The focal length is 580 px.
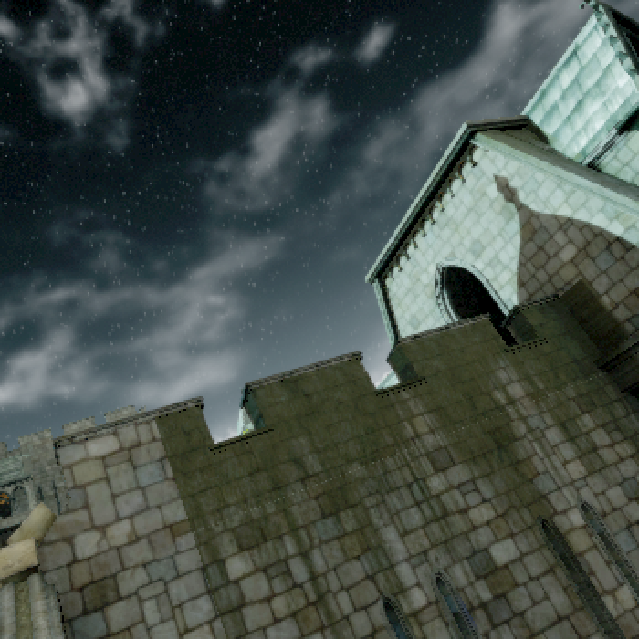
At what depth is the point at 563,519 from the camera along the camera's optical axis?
10.6m

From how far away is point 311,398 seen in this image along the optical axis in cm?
1027

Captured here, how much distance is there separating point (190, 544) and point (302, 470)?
2093 mm

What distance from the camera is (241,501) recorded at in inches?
353

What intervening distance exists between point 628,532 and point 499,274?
6.31m

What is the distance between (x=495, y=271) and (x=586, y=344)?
2.88 m

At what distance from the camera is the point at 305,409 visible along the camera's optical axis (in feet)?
33.2

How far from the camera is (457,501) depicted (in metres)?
10.2

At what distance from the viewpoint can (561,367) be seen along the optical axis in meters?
12.5

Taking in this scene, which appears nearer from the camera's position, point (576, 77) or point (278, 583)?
point (278, 583)

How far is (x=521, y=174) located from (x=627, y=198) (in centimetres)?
257

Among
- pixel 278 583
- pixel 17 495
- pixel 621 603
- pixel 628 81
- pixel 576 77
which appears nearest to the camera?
pixel 278 583

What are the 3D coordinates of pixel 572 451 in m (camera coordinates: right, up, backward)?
(4.58, -2.40, -11.45)

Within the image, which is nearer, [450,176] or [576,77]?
[576,77]

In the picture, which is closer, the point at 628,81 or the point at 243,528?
the point at 243,528

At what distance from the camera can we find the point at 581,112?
13184 millimetres

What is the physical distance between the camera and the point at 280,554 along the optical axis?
8.75 metres

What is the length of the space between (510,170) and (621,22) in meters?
3.77

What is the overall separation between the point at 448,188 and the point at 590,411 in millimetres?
6599

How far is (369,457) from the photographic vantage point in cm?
1005

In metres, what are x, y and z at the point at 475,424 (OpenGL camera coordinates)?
(2.77, -1.88, -11.08)

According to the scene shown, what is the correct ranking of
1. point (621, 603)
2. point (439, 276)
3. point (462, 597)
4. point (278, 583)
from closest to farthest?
point (278, 583)
point (462, 597)
point (621, 603)
point (439, 276)

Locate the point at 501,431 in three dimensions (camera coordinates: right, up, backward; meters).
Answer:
(3.25, -2.01, -11.18)
